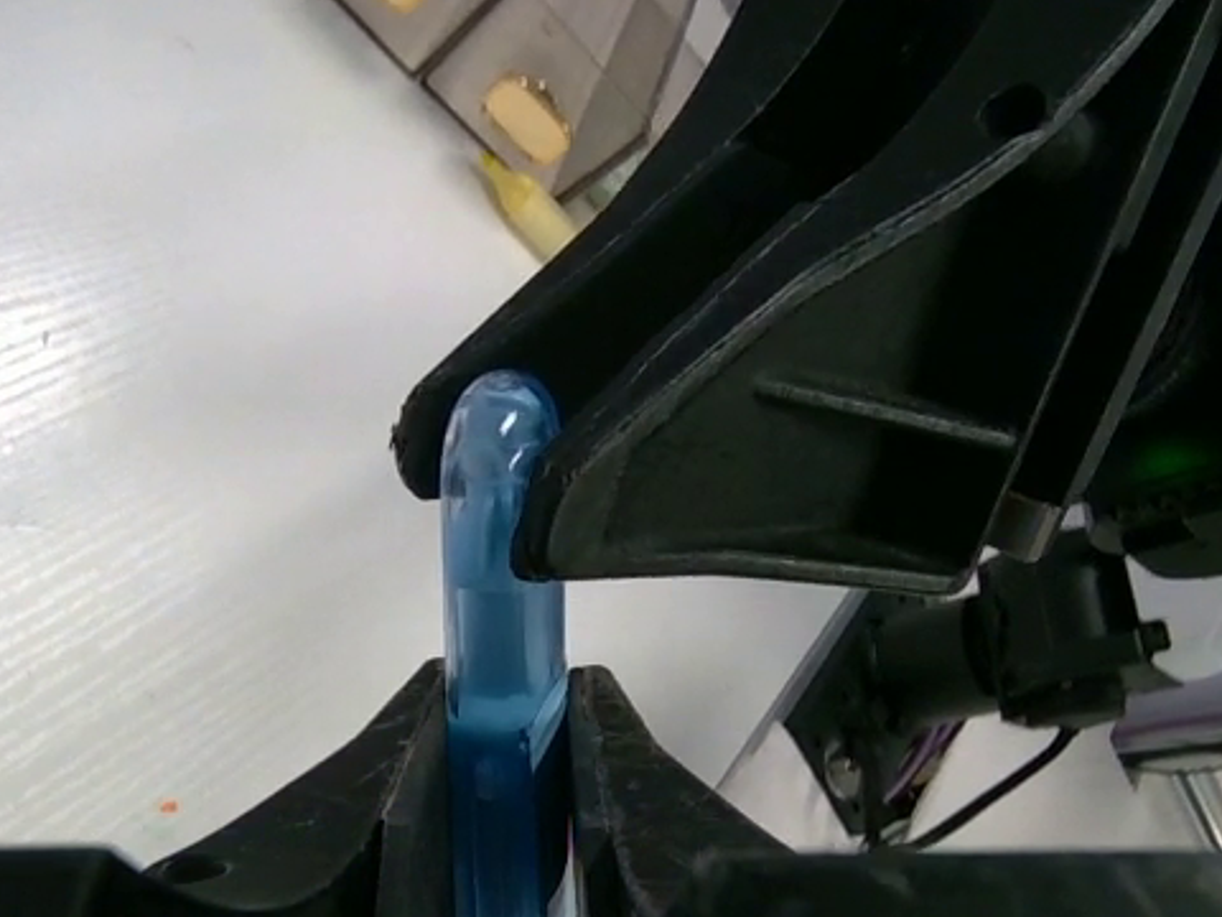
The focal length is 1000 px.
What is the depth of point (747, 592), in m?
0.48
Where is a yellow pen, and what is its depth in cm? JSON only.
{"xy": [546, 227], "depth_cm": 43.4}
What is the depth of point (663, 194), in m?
0.13
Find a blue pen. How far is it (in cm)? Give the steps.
Pixel: (507, 622)
Endpoints: (449, 695), (564, 692)
Apparent size = √((564 − 449)² + (695 − 692)²) = 115 px
Physical size ≈ 1.3 cm
Distance from the camera = focal length × physical size / apparent size = 1000 × 1.3 / 115 = 11.3 cm
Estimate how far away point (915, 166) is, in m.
0.11
